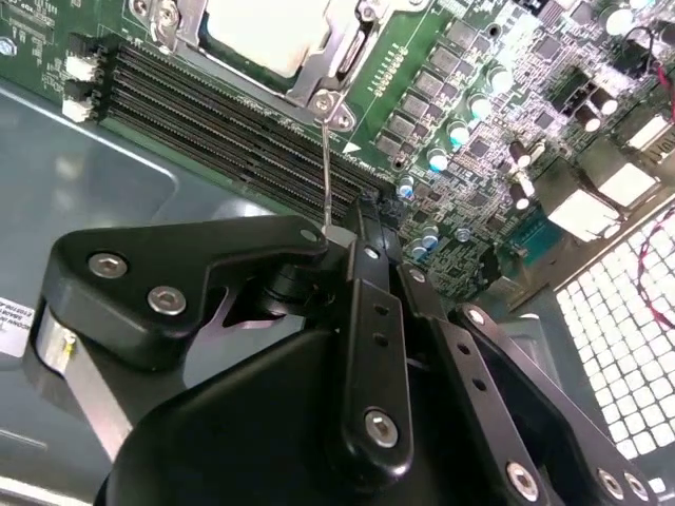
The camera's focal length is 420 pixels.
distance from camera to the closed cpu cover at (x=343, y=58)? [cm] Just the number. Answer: 16.6
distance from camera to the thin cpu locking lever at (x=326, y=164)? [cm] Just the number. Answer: 19.4
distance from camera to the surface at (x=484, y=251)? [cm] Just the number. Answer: 22.2
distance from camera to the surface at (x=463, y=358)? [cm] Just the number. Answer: 8.8
